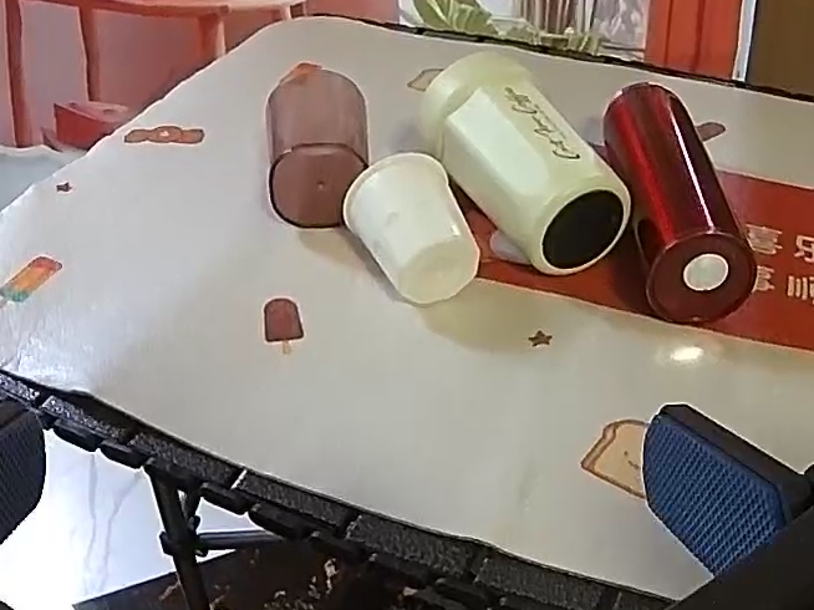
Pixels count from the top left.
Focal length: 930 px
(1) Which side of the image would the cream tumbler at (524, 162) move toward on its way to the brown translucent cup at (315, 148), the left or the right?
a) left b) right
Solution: a
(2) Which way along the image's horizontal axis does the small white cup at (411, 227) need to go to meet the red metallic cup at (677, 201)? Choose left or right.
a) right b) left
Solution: a
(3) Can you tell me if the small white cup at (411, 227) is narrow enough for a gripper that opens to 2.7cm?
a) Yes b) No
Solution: b
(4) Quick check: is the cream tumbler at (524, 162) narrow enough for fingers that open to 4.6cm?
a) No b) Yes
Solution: a
